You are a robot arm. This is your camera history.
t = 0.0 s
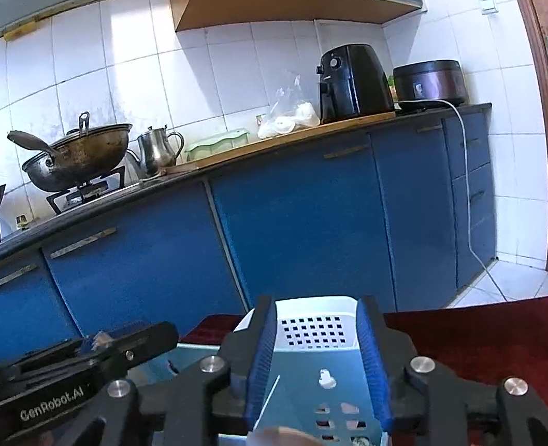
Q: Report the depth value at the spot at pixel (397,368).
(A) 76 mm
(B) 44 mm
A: A
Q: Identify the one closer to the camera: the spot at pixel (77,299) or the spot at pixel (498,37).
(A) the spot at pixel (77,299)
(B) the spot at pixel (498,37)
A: A
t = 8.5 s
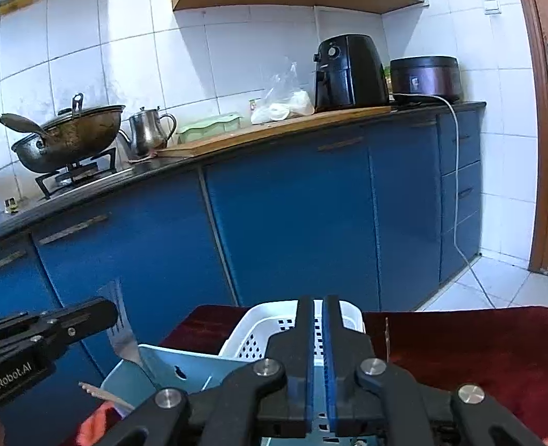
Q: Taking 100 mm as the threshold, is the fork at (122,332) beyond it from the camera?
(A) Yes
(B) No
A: A
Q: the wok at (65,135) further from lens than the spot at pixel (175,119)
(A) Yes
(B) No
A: B
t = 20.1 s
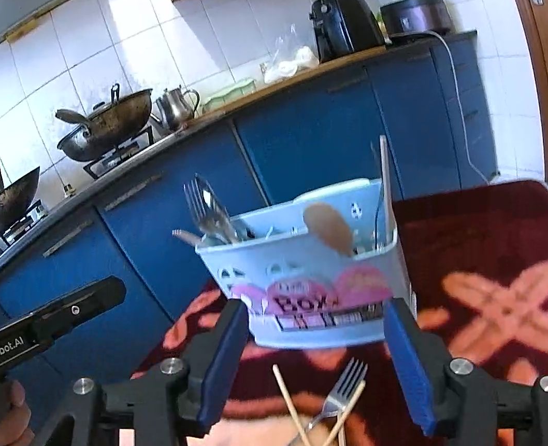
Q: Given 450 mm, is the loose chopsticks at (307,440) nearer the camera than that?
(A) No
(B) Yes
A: B
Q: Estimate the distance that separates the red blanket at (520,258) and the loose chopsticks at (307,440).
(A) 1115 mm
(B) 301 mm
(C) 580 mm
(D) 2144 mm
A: B
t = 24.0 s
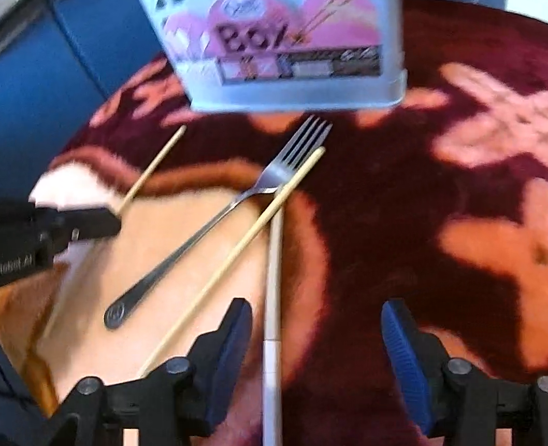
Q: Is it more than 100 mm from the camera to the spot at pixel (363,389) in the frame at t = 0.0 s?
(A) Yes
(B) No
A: A
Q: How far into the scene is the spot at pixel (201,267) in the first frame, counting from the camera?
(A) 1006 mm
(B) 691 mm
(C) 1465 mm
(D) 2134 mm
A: B
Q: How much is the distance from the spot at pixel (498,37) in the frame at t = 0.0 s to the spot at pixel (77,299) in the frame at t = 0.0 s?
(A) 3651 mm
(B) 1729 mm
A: B
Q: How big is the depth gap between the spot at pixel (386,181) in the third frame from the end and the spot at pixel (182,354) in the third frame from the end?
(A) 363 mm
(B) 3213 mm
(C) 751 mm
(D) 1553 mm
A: C
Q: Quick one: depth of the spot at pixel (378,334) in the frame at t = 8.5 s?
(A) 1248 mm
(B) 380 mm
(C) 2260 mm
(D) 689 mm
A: B
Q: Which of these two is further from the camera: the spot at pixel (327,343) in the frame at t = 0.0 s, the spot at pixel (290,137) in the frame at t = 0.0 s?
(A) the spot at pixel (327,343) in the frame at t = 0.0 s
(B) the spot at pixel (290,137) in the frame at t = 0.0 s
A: B
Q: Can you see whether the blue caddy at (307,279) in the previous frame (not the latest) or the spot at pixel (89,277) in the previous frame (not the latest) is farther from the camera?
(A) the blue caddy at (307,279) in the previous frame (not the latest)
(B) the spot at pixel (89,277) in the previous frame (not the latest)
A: B
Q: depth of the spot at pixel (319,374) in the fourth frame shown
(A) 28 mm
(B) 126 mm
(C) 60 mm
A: B
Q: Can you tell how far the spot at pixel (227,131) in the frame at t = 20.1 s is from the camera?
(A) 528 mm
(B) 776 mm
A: B
